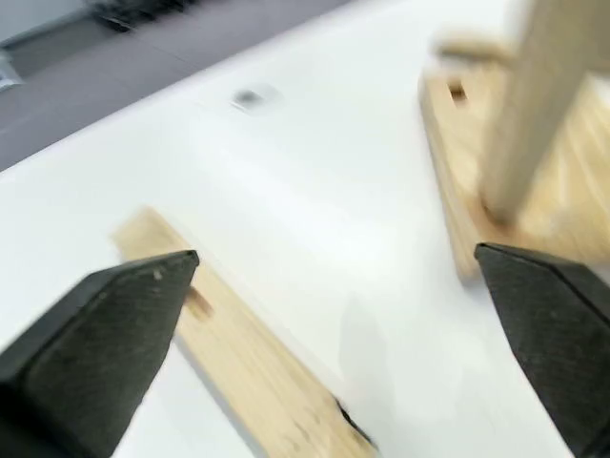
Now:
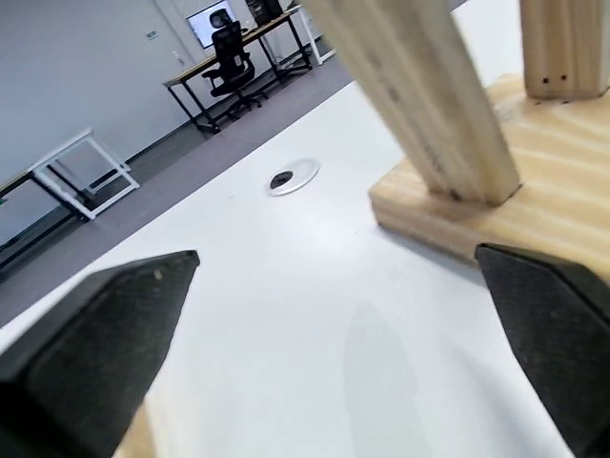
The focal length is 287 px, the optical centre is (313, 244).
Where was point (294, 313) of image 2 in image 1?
[249, 188]
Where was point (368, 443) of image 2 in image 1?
[291, 237]
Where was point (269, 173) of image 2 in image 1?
[220, 91]
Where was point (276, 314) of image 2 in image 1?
[236, 188]
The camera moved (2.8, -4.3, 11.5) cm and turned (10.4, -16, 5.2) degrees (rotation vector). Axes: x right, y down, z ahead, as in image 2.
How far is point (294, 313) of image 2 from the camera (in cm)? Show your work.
Match in image 1: (249, 188)
Lens distortion: small
Corrected for the turn = (249, 188) rotated by (-10.4, 16, -5.2) degrees = (328, 244)
Shift in y = 244 − 313 = -69 px
Pixels from centre = 244 − 244 = 0 px
Depth = (focal length × move down − pixels from centre × move ahead) ÷ shift = (287 × (-4.3) − 0 × 11.5) ÷ (-69) = (-1234.1 − 0) ÷ (-69) = -1234.1 ÷ (-69) = 17.9 cm
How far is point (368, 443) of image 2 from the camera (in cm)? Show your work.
Match in image 1: (291, 237)
Lens distortion: small
Corrected for the turn = (291, 237) rotated by (-10.4, 16, -5.2) degrees = (374, 288)
Shift in y = 288 − 443 = -155 px
Pixels from centre = 288 − 244 = 44 px
Depth = (focal length × move down − pixels from centre × move ahead) ÷ shift = (287 × (-4.3) − 44 × 11.5) ÷ (-155) = (-1234.1 − 506) ÷ (-155) = -1740.1 ÷ (-155) = 11.2 cm
